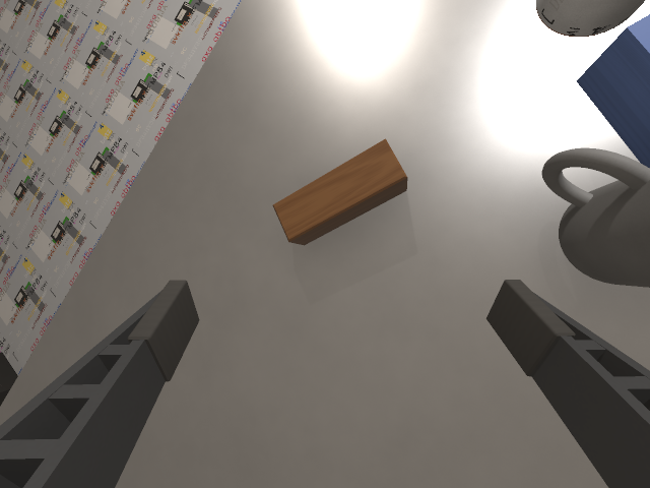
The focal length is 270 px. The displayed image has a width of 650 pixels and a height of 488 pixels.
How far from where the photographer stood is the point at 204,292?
273 mm

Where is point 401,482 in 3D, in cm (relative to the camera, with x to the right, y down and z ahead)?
(6.0, 18.6, 20.9)

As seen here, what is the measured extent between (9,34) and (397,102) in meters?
2.47

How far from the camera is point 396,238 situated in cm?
22.5

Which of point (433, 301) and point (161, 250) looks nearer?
point (433, 301)

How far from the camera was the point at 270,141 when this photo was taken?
0.27 metres

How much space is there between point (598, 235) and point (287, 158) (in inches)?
9.21

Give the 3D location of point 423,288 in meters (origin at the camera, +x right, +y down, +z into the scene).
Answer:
(0.079, 0.036, 0.216)

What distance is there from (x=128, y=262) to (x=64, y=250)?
135.8 cm

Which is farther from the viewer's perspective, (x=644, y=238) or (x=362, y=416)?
(x=362, y=416)

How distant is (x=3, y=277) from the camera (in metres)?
1.35

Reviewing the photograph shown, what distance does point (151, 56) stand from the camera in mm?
1182

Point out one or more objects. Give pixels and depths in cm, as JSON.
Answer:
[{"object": "mug", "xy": [604, 217], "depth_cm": 15.0}, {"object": "block", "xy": [341, 194], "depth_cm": 20.1}]

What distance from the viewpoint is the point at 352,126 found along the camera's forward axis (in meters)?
0.24

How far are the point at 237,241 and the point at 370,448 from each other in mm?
216

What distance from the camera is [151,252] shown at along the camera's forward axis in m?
0.30

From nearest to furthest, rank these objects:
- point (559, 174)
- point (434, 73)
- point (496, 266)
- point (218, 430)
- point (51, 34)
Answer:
point (559, 174) < point (496, 266) < point (434, 73) < point (218, 430) < point (51, 34)

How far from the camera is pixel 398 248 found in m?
0.22
